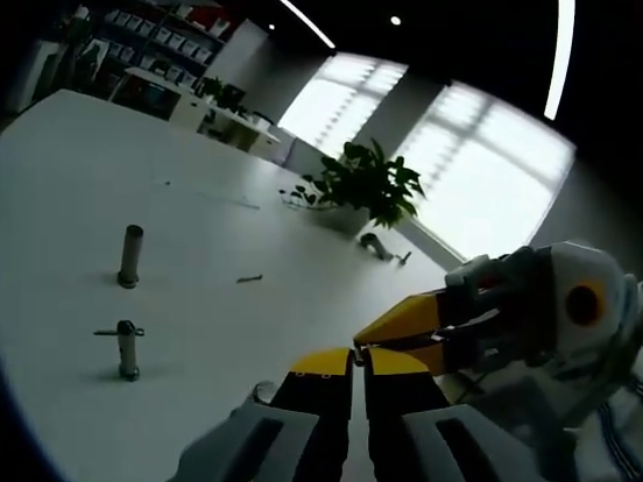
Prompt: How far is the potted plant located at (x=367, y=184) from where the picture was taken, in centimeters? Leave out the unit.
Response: 89.1

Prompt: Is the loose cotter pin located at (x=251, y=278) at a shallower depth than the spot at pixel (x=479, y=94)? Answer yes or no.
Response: yes

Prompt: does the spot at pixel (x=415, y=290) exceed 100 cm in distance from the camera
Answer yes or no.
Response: no

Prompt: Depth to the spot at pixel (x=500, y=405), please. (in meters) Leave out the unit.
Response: 0.204

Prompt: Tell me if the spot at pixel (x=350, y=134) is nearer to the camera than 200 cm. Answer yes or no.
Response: no

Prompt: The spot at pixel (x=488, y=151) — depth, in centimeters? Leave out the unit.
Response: 203.1

